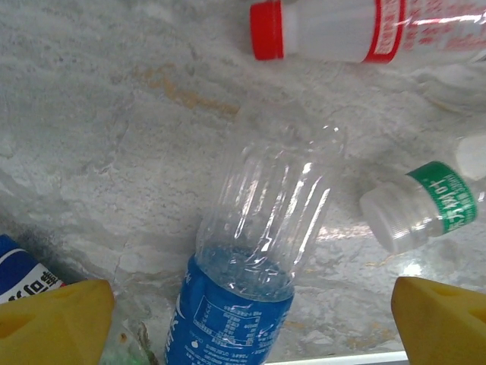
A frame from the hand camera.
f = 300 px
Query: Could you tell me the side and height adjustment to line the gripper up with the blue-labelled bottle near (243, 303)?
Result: Approximately 4mm left and 49mm down.
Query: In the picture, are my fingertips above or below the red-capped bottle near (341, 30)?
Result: The fingertips appear below the red-capped bottle near (341, 30) in the picture.
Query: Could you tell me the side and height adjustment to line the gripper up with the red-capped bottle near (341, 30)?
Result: Approximately 45mm right and 77mm up.
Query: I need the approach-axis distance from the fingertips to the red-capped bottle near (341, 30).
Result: 99mm or so.
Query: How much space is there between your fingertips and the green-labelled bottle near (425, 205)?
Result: The green-labelled bottle near (425, 205) is 118mm away.
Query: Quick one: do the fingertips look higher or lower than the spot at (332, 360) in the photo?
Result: The fingertips are higher in the photo.
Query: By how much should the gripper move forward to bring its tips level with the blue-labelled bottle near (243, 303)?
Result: Around 41mm forward.
